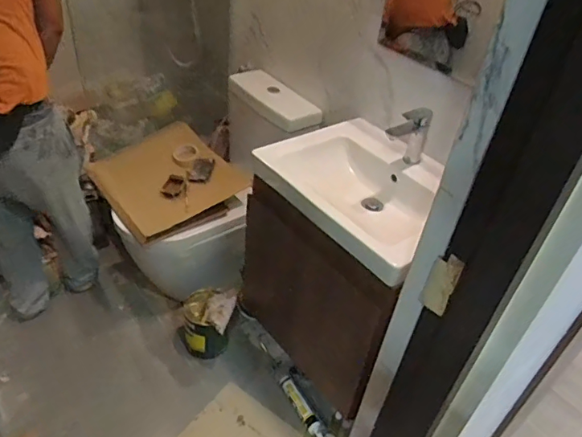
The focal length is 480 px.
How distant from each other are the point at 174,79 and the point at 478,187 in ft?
6.820

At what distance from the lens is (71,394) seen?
1482 mm

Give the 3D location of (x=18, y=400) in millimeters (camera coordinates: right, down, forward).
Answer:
(-815, 545, 1433)

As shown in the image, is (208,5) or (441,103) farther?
(208,5)

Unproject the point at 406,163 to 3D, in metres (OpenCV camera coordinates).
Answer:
(0.307, -0.146, 1.271)

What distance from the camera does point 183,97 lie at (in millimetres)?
2411

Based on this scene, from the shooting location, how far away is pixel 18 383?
1.491 meters

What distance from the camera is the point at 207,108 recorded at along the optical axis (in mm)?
2347

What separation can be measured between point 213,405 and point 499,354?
1024 millimetres

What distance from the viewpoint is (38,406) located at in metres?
1.431

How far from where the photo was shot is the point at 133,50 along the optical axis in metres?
2.451

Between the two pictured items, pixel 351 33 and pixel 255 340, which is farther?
pixel 255 340

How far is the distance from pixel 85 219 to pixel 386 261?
1.051 metres

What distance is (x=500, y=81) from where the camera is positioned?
1.781ft

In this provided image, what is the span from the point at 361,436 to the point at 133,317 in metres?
1.048

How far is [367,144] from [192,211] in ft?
2.014

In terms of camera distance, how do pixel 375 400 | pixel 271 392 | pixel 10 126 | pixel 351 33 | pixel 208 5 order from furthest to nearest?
pixel 208 5 → pixel 271 392 → pixel 351 33 → pixel 10 126 → pixel 375 400

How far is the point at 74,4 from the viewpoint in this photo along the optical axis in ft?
7.755

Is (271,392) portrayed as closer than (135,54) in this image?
Yes

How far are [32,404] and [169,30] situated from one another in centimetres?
166.7

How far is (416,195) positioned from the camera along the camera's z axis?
1.245 meters

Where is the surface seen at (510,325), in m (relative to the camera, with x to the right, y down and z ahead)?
(0.343, 0.168, 0.749)

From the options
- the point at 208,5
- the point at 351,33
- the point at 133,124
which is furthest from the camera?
the point at 133,124
